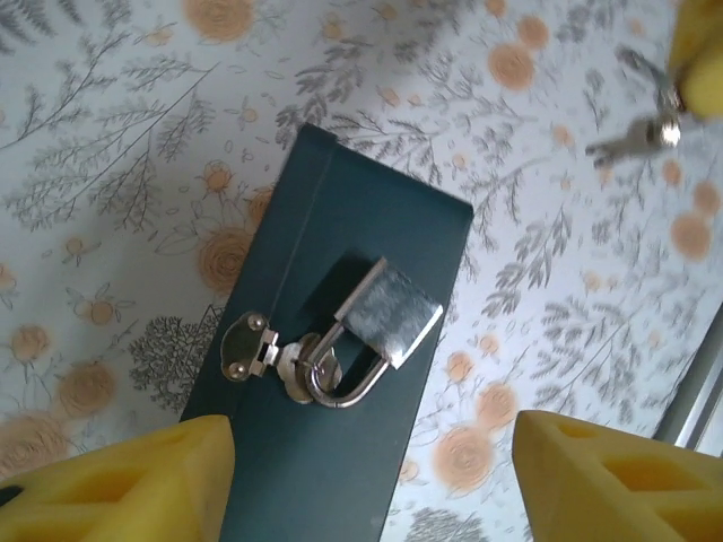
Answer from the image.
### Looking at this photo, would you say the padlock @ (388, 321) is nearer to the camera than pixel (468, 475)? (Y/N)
Y.

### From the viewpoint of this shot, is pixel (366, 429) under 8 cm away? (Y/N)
N.

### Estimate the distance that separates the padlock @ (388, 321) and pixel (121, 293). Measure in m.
~0.186 m.

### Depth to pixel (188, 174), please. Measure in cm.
~27.4 cm.

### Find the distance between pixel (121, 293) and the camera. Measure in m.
~0.254 m.

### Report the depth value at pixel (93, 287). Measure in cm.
~25.2 cm.

